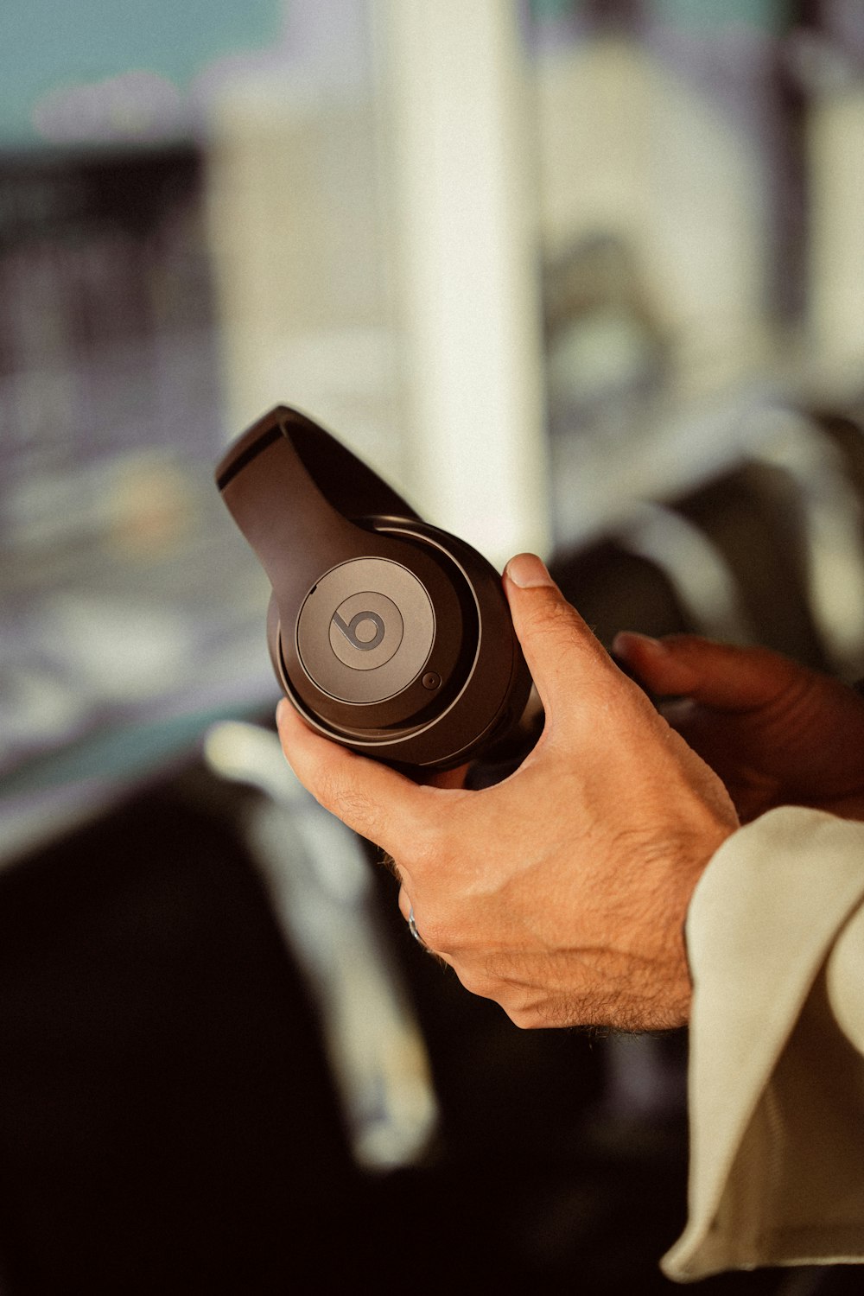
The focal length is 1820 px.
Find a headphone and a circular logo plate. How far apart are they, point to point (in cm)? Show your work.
Headphone: at (371, 603), depth ≈ 59.5 cm
Circular logo plate: at (365, 630), depth ≈ 59.3 cm
Offset across the image ≈ 0.9 cm
Depth offset = 59.5 − 59.3 = 0.2 cm
Straight-line distance = √(offset across the image² + depth offset²) = √(0.9² + 0.2²) = 0.9 cm
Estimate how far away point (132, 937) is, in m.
0.87
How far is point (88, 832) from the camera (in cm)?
88.9
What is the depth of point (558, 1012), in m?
0.62
